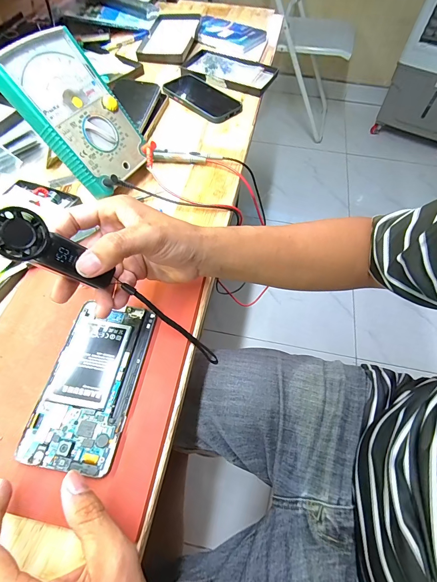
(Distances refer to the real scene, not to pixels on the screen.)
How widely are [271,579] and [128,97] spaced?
0.703 m

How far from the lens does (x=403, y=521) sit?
0.256 m

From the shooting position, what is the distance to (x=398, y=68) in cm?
146.2

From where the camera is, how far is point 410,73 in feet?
4.748

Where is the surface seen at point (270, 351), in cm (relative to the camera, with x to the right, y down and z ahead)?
(8.1, 9.4, 46.7)

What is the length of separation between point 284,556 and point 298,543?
0.92 inches

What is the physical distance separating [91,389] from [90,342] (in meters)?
0.044

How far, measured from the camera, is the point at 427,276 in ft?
0.941

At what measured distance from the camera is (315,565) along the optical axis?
323 mm

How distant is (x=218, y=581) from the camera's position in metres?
0.359

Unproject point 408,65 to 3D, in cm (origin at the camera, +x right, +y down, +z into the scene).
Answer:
(91.7, -109.0, 143.5)

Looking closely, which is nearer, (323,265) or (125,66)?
(323,265)

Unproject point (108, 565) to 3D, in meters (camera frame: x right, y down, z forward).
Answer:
(-0.064, 0.160, 0.173)

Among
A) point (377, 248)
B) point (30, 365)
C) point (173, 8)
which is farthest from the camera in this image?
point (173, 8)

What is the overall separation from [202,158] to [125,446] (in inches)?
15.33

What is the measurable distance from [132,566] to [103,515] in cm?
3.3

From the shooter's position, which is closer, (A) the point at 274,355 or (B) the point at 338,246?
(B) the point at 338,246

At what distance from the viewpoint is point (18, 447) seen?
0.789 feet

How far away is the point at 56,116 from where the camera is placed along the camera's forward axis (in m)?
0.344

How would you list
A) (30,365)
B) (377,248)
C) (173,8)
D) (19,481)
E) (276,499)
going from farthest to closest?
(173,8), (276,499), (377,248), (30,365), (19,481)

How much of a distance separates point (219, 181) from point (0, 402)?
36.8 centimetres

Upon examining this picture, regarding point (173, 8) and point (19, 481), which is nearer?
point (19, 481)

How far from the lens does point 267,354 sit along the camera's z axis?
1.472ft
